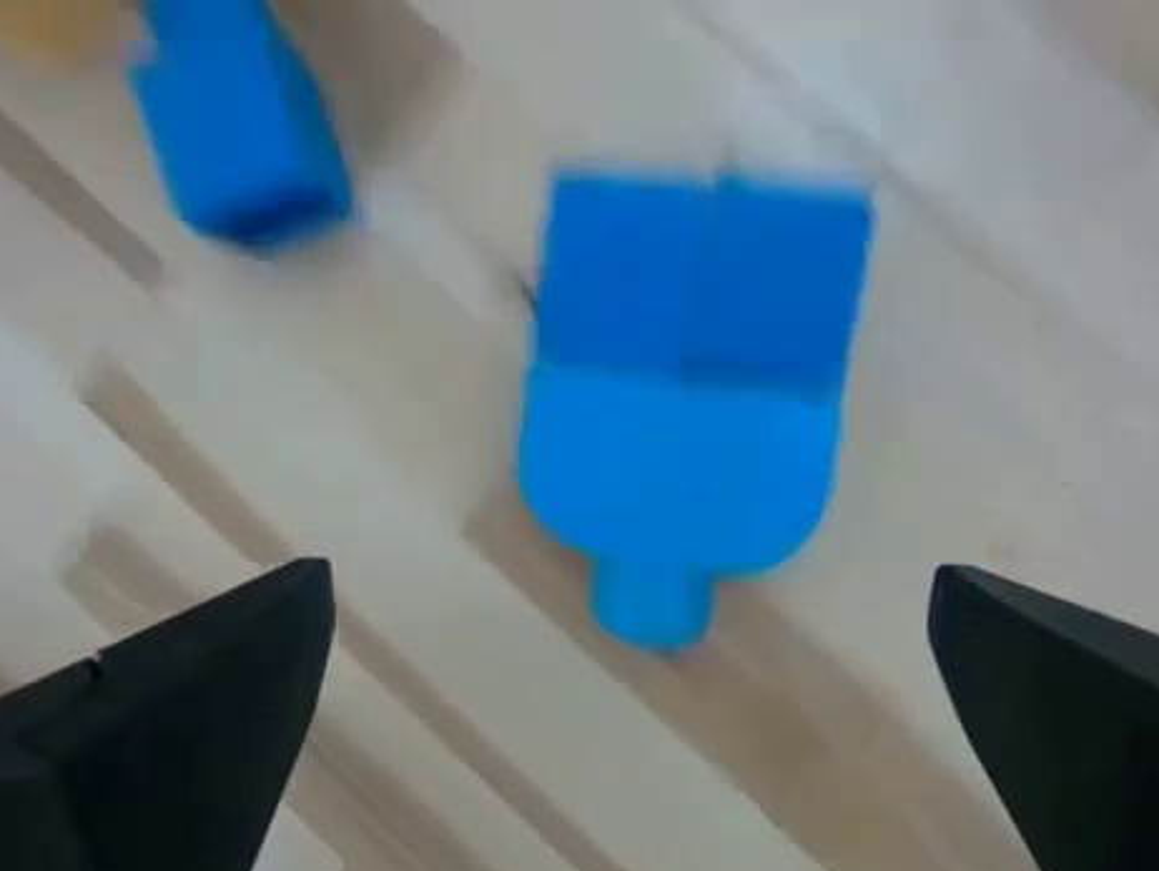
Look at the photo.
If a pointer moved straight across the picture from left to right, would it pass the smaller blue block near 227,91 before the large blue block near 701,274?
yes

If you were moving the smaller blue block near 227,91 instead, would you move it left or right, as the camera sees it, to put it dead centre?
right

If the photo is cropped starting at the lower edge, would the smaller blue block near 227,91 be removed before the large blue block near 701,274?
no

